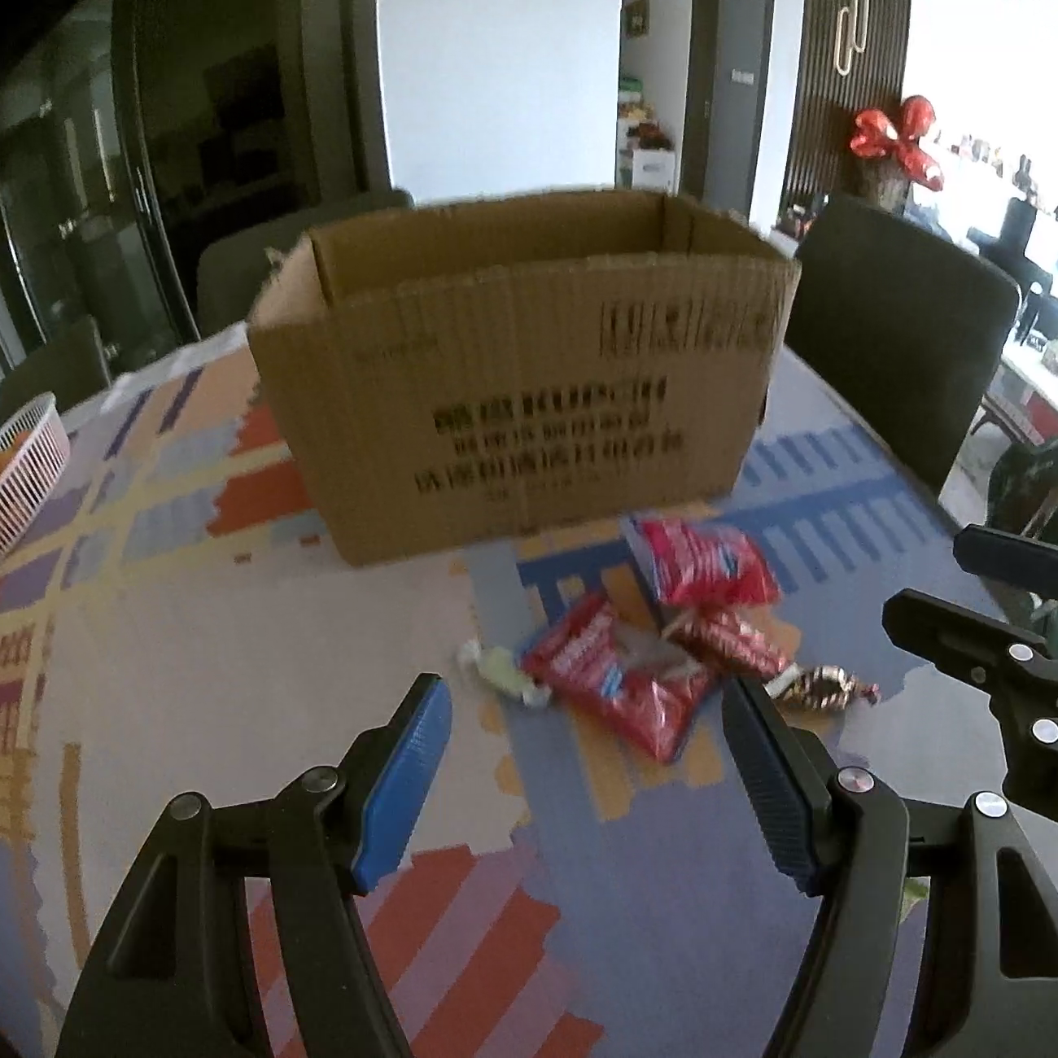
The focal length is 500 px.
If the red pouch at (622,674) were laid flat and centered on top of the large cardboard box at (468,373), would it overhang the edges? no
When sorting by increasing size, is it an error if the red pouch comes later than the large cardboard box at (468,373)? yes
